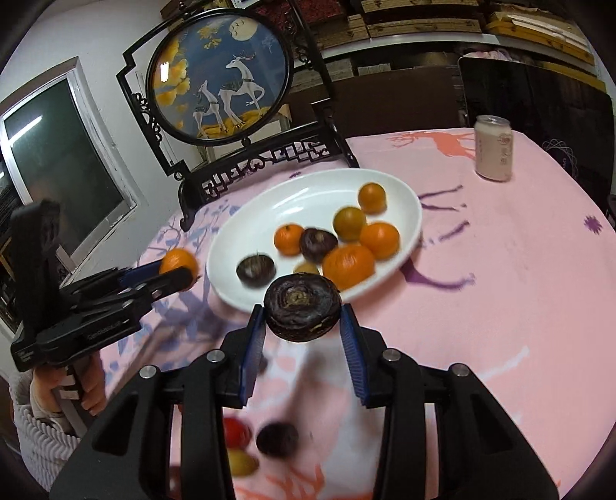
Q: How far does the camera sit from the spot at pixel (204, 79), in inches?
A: Approx. 13.5 inches
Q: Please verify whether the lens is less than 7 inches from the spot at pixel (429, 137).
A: No
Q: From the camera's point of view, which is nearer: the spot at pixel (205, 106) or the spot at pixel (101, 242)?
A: The spot at pixel (205, 106)
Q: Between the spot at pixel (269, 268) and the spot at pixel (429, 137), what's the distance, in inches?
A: Approx. 17.7 inches
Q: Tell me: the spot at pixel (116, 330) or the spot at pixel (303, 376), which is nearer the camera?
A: The spot at pixel (116, 330)
